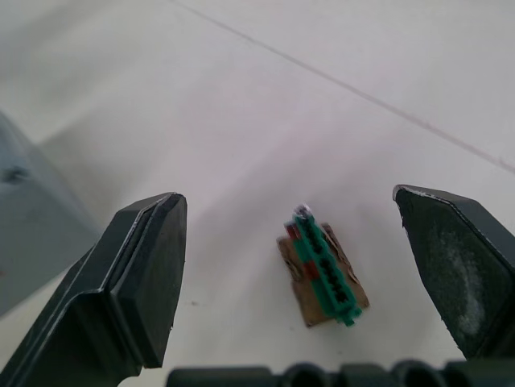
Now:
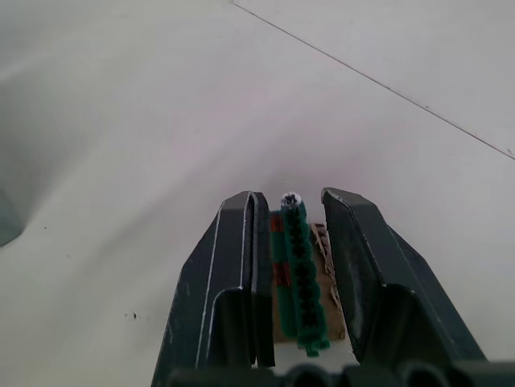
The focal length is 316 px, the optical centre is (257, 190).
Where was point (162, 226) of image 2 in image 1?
[208, 234]
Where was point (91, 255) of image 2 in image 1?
hidden
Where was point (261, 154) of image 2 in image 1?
[287, 172]
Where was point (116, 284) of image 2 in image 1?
hidden
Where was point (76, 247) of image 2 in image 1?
hidden
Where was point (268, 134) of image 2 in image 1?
[292, 155]
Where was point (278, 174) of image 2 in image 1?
[302, 188]
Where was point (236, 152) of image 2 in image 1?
[265, 171]
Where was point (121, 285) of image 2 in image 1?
hidden
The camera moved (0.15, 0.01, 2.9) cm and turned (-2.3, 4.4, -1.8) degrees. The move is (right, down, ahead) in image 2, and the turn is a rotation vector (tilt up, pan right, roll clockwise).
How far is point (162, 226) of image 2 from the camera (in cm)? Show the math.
In image 1: (208, 234)
Lens distortion: small
With the camera's turn undone = (208, 234) rotated by (2.3, -4.4, 1.8) degrees = (182, 220)
Parallax in x = 182 - 162 = 20 px
Pixels from centre = 182 - 257 = -75 px
Depth = (focal length * move right - pixels from centre * move ahead) / parallax = (316 * 0.15 - (-75) * 2.9) / 20 = (47.4 - (-217.5)) / 20 = 264.9 / 20 = 13.2 cm
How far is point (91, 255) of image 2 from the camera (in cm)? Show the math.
In image 1: hidden, so can't triangulate
Estimated depth: about 12.4 cm
